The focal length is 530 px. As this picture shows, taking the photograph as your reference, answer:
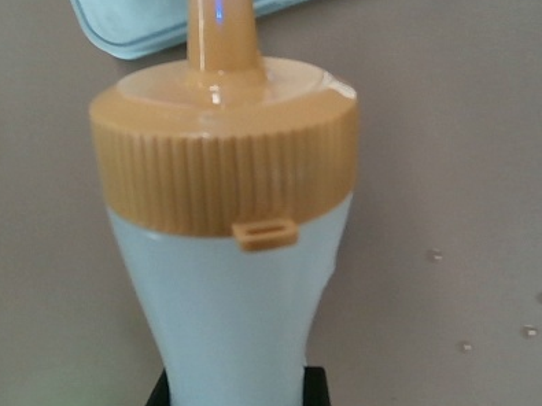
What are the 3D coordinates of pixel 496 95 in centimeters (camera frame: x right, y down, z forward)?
(11.9, -5.7, 27.7)

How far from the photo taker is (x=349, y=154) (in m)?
0.290

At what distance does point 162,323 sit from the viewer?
0.342 feet

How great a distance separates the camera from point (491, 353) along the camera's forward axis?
0.336 metres

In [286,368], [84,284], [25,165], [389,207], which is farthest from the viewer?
[84,284]

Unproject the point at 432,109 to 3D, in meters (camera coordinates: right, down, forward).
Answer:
(0.089, -0.051, 0.288)

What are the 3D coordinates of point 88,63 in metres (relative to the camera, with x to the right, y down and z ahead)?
(-0.113, -0.086, 0.329)

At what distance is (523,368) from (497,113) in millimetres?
168

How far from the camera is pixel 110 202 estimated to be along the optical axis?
0.096m

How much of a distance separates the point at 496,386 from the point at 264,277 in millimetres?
311

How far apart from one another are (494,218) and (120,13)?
0.768 ft

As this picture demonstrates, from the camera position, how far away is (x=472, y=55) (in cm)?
27.3

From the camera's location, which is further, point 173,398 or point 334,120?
point 334,120

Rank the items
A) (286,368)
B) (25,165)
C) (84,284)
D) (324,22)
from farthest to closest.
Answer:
(84,284)
(25,165)
(324,22)
(286,368)

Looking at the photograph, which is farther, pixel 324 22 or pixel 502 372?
pixel 502 372

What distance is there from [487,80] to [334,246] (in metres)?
0.126

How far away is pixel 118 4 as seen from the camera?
0.893ft

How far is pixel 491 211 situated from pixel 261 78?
8.77 inches

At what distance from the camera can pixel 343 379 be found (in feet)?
1.226

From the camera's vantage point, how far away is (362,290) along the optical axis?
342 mm

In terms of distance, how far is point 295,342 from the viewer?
0.107 metres

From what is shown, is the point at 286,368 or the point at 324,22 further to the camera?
the point at 324,22
